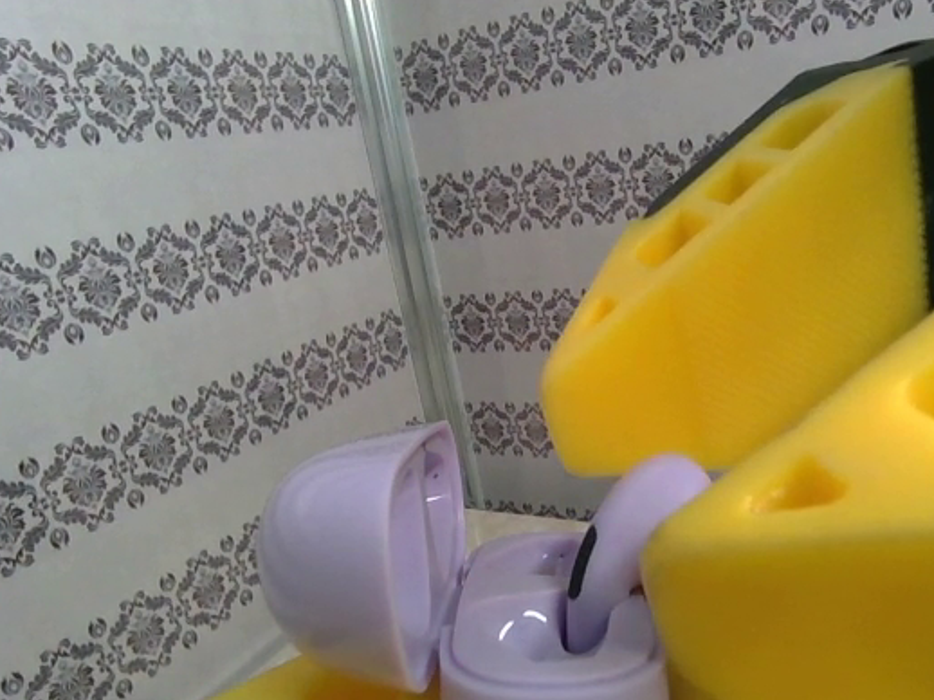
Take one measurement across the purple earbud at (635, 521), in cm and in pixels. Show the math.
Real span: about 2.1 cm
Edge pixels: (565, 623), (681, 456)
Span in pixels = sqrt((681 - 565)^2 + (623 - 456)^2) = 203 px
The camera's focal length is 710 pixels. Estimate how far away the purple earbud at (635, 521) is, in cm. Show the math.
Depth = focal length * real span / span in pixels = 710 * 2.1 / 203 = 7.3 cm
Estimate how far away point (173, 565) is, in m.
0.579
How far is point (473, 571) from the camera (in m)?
0.080
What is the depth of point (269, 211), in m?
0.658
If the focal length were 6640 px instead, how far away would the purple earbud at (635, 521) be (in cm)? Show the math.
Depth = focal length * real span / span in pixels = 6640 * 2.1 / 203 = 68.7 cm
